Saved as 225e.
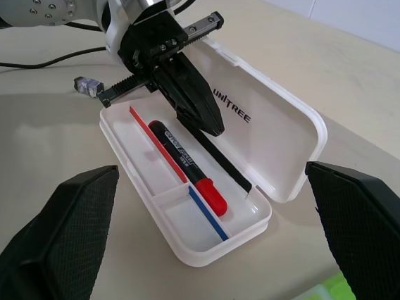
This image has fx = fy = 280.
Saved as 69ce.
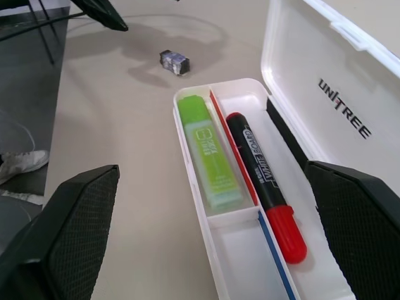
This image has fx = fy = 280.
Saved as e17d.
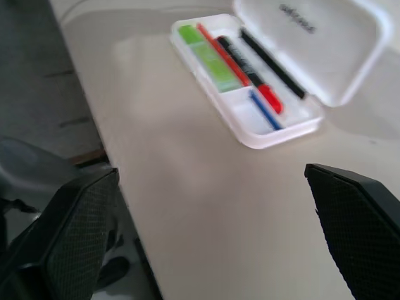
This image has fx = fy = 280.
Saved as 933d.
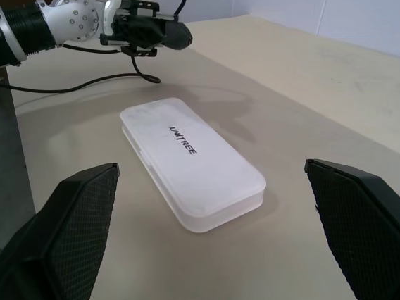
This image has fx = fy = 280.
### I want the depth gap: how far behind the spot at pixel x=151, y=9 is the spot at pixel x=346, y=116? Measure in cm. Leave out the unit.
9.3

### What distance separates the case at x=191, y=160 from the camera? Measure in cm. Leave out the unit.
29.1

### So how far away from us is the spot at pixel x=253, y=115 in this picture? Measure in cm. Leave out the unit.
40.6

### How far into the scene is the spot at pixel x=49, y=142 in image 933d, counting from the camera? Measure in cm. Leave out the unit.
35.0

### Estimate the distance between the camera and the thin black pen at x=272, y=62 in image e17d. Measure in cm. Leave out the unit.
30.6

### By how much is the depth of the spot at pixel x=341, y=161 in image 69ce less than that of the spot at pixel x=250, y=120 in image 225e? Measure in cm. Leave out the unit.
5.7

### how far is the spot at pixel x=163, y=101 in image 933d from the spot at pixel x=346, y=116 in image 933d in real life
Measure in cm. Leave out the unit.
27.1

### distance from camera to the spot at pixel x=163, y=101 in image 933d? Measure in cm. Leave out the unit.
39.7

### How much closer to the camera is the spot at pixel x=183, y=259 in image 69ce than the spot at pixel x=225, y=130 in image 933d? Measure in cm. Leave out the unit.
19.8

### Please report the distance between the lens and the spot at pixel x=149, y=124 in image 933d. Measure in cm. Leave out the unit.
34.7

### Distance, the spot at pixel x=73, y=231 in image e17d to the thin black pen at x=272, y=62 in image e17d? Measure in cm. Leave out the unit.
28.9

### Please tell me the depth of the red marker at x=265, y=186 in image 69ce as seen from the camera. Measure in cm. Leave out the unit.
18.7

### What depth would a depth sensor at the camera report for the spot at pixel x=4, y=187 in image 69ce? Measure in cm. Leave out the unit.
107.5

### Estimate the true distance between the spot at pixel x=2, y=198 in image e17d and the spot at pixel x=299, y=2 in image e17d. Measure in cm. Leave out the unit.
42.5

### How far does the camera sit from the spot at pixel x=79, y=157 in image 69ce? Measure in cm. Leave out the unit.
24.1

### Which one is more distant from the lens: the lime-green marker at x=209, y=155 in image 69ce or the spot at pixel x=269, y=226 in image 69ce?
lime-green marker at x=209, y=155 in image 69ce

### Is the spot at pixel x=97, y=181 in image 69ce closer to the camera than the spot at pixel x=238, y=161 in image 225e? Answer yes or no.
yes

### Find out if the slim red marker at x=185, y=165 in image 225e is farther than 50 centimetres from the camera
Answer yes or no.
no

